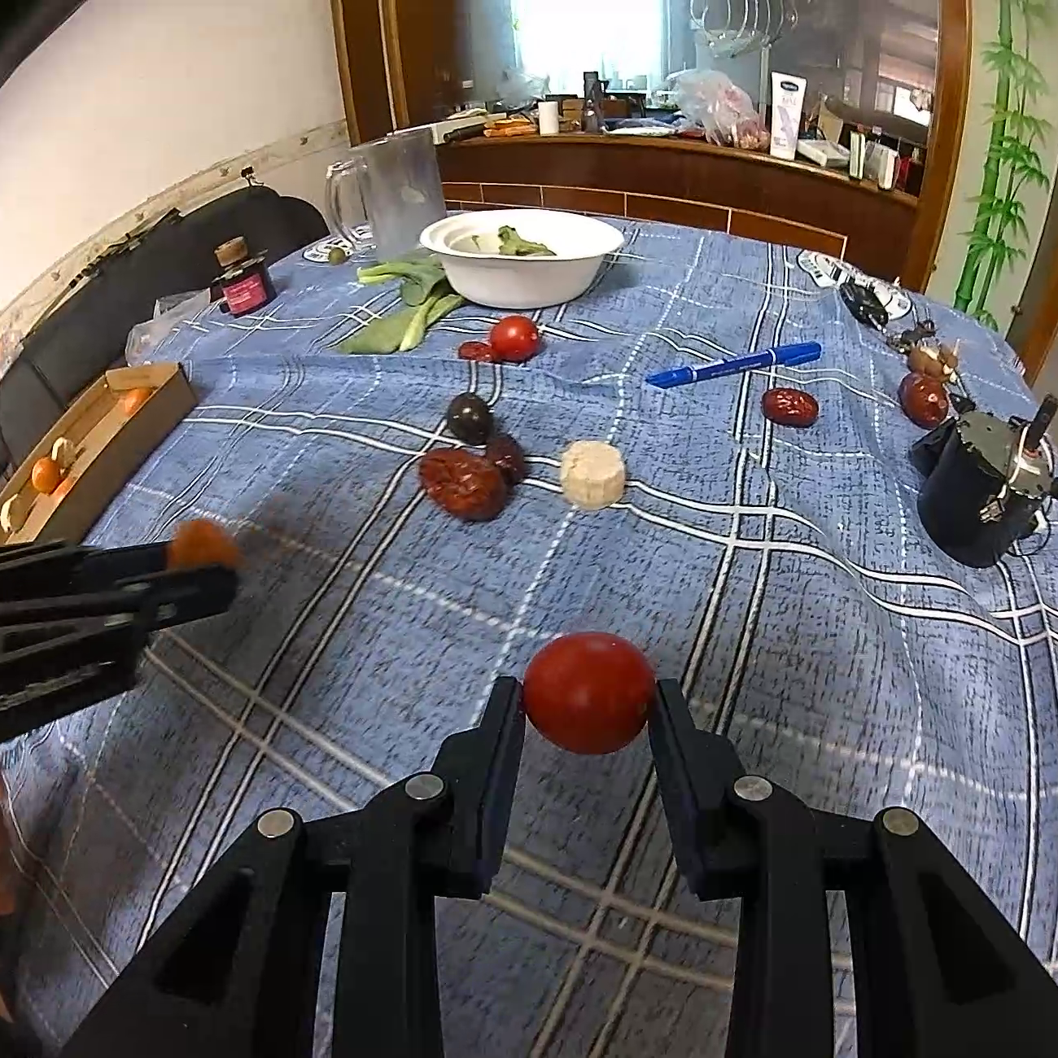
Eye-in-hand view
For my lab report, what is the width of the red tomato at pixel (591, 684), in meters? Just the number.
0.029

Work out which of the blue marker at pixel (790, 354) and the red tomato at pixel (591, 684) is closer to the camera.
red tomato

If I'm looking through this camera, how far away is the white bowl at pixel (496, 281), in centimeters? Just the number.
29.8

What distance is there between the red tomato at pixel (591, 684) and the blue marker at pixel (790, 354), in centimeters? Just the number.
27.6

